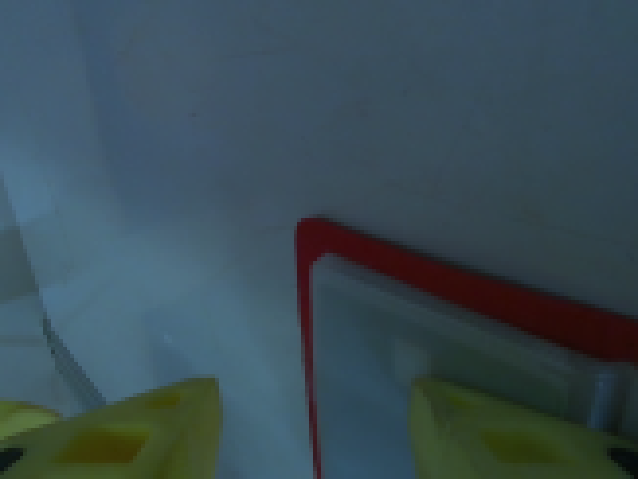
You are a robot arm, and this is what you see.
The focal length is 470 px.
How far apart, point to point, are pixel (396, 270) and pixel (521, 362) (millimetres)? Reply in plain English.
The distance separating pixel (396, 270) and pixel (521, 362) is roughly 30 mm.
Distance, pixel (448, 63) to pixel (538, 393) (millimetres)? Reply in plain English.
Straight-line distance, pixel (448, 63) to pixel (538, 393): 56 mm.
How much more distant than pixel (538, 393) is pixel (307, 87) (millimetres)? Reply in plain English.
How much farther pixel (307, 87) is than pixel (538, 393) from the camera: 29 mm.
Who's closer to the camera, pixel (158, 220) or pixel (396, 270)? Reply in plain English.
Between pixel (158, 220) and pixel (396, 270), the one more in the foreground is pixel (396, 270).
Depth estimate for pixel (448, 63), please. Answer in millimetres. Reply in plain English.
The camera sees pixel (448, 63) at a depth of 78 mm.
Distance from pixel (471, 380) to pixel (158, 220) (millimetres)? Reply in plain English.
The direct distance between pixel (158, 220) and pixel (471, 380) works out to 148 mm.
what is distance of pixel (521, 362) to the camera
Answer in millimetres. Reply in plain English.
The range from the camera to pixel (521, 362) is 76 mm.
